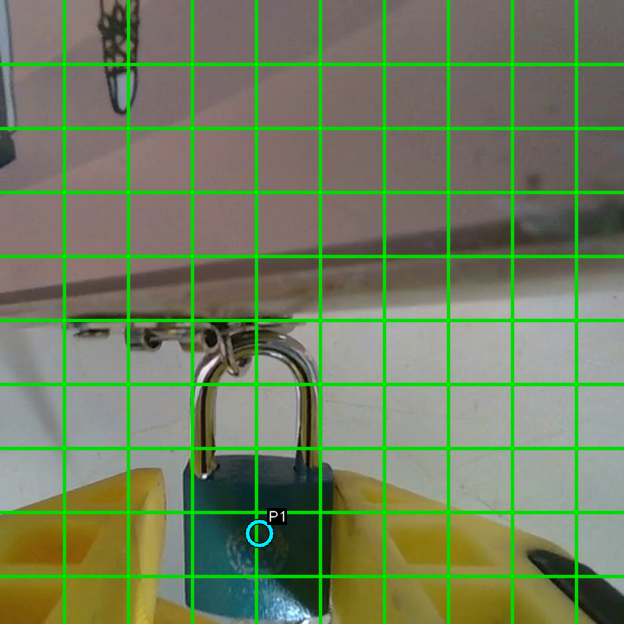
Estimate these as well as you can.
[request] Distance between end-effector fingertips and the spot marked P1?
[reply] 11 mm
